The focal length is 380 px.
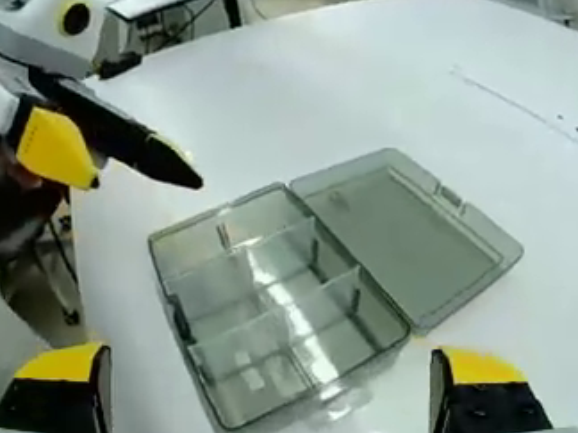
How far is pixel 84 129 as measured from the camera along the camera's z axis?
225 millimetres

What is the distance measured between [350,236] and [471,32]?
0.666 m

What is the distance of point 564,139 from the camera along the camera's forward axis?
0.381 metres

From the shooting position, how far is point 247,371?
23.6cm

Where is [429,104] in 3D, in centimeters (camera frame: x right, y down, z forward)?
(18.9, -14.6, 46.2)

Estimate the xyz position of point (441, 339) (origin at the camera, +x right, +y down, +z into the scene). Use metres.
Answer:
(0.107, 0.087, 0.238)

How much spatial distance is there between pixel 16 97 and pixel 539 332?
345 millimetres

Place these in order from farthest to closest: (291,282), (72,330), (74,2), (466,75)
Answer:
(72,330)
(466,75)
(291,282)
(74,2)

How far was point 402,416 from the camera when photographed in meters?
0.204

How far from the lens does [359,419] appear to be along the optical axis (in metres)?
0.206

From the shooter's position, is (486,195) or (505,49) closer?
(486,195)

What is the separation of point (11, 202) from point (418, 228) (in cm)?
105.2

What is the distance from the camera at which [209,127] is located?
47.0 centimetres

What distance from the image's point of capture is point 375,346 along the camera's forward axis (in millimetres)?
241

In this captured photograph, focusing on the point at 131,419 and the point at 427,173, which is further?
the point at 427,173

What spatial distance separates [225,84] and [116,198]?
0.279 m

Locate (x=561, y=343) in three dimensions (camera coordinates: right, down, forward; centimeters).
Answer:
(20.2, 9.8, 21.4)

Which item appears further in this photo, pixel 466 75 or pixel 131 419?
pixel 466 75

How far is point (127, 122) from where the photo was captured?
22.9cm

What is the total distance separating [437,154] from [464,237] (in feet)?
0.445

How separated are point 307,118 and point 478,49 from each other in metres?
0.420

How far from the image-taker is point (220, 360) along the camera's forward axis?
0.720ft

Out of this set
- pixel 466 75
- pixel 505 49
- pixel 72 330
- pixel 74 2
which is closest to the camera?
pixel 74 2
